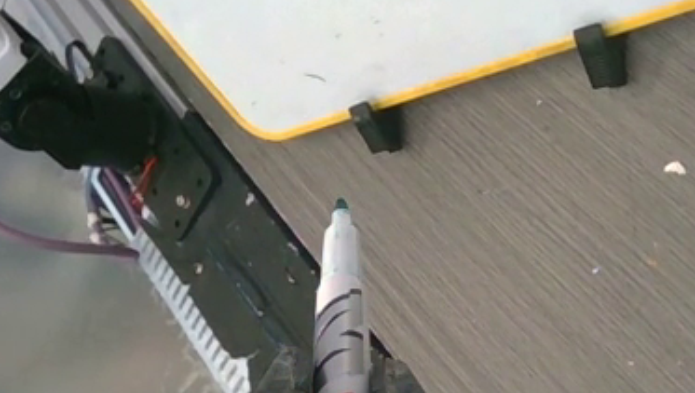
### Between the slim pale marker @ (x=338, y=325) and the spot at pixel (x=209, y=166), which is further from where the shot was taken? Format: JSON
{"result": "spot at pixel (x=209, y=166)"}

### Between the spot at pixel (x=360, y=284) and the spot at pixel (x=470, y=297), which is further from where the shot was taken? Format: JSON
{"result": "spot at pixel (x=470, y=297)"}

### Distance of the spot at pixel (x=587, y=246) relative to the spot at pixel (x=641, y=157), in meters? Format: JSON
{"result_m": 0.05}

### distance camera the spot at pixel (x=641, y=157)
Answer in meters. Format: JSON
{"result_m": 0.39}

